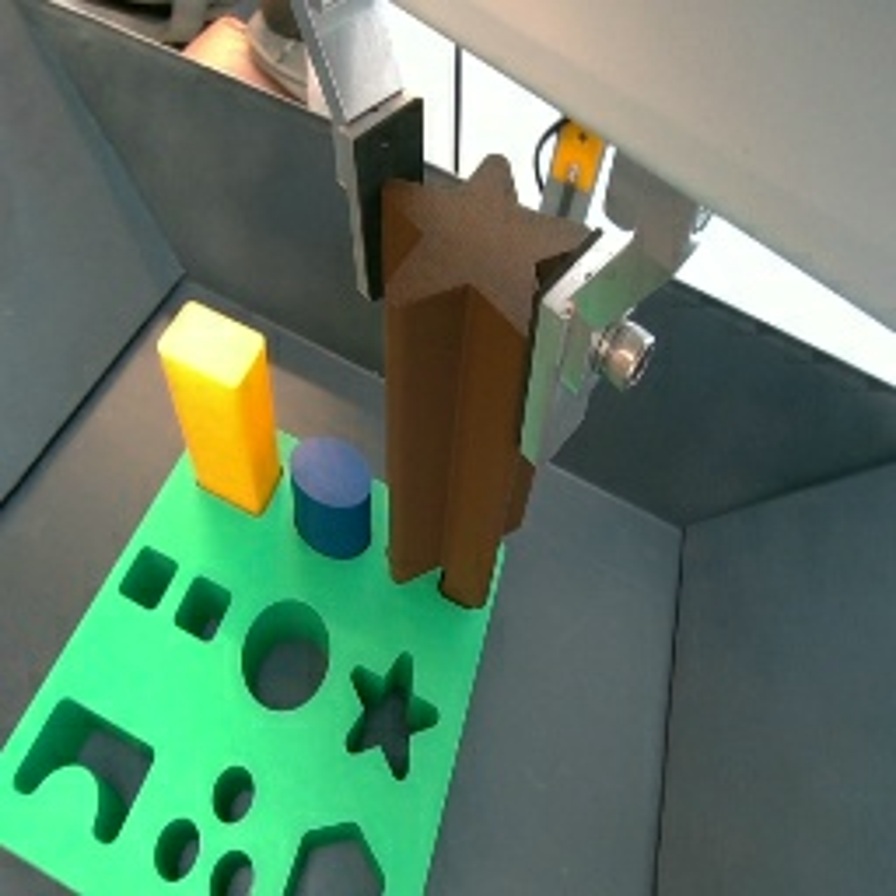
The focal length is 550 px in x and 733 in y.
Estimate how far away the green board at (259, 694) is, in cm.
31.7
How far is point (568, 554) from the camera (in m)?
0.446
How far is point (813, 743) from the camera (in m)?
0.323
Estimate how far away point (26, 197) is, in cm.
43.2
